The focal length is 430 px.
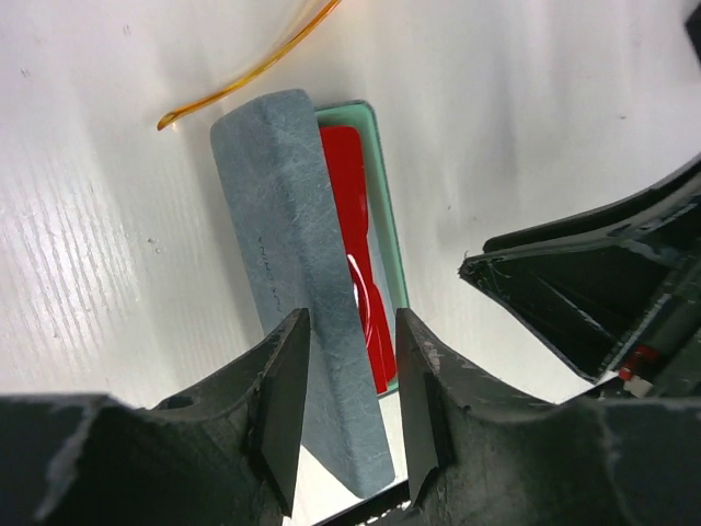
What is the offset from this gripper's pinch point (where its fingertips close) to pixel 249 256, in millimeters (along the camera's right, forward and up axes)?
(-46, 41, 21)

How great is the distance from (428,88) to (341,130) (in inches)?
2.91

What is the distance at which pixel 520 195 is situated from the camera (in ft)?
0.91

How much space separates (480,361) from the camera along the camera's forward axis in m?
0.29

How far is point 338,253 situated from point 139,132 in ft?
0.38

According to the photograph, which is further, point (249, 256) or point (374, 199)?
point (374, 199)

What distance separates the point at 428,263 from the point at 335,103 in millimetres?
106

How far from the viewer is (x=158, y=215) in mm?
197

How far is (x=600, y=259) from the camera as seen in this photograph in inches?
6.69

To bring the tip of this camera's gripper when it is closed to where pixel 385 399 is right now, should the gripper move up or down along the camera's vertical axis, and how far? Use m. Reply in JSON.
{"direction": "down", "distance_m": 0.066}

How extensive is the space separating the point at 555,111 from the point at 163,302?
26.2 centimetres

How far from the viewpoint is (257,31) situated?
0.657 ft

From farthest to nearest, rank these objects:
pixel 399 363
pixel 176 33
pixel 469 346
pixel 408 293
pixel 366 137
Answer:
pixel 469 346 → pixel 408 293 → pixel 366 137 → pixel 176 33 → pixel 399 363

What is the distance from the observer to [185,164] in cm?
19.8

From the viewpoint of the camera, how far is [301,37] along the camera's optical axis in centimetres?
20.7

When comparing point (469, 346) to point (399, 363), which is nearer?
point (399, 363)

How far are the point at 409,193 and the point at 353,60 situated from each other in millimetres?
77

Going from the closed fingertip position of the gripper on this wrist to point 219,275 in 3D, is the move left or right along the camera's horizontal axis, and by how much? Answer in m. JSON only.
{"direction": "left", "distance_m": 0.066}

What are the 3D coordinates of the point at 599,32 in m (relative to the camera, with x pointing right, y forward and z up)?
(0.161, 0.280, 0.152)

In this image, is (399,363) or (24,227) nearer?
(399,363)

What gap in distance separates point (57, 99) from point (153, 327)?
10.6cm

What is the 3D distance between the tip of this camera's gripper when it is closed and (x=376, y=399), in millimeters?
33

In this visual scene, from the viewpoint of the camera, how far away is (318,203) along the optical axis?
136mm

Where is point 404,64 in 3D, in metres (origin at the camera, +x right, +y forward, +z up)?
(0.026, 0.231, 0.107)

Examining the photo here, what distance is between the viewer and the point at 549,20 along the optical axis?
263 mm

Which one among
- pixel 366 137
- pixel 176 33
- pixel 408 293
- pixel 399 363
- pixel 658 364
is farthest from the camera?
pixel 408 293

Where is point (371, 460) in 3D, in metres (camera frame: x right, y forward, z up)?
(0.006, 0.162, -0.076)
